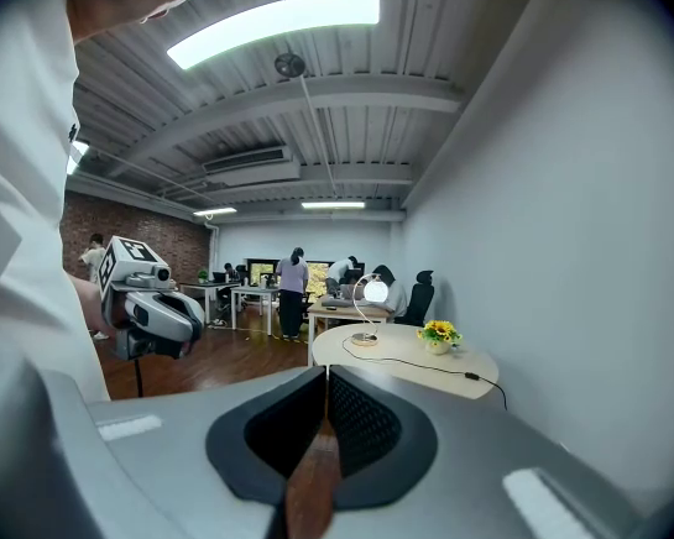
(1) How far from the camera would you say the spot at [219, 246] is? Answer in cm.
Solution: 528.1 cm.
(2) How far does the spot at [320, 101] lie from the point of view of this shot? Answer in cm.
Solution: 141.6 cm.
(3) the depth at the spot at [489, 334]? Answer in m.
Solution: 1.209 m.
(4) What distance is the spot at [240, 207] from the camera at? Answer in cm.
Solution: 488.8 cm.
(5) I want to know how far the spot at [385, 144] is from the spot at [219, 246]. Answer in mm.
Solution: 5385 mm.
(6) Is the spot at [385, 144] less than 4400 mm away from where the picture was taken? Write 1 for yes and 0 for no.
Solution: 1
